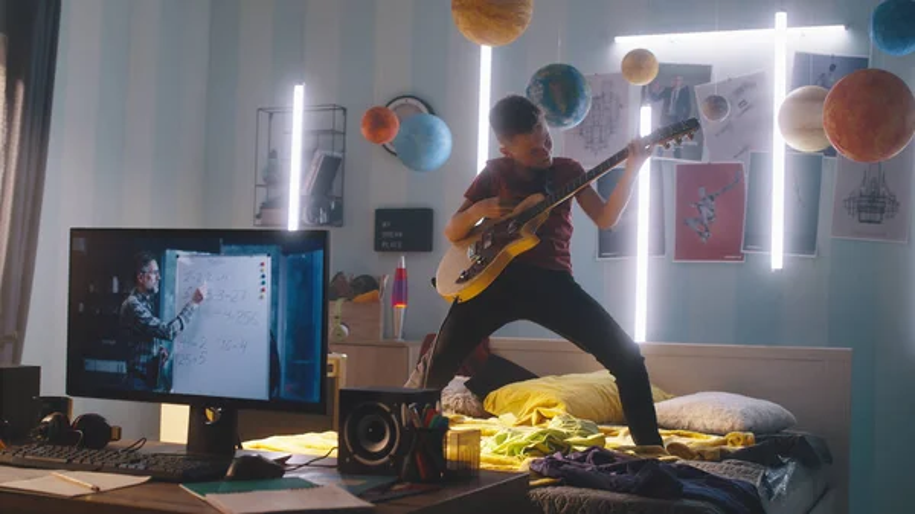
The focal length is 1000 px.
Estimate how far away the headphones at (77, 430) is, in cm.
184.2
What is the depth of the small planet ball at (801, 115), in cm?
365.2
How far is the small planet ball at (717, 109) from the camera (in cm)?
390.0
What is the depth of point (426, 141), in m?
4.508
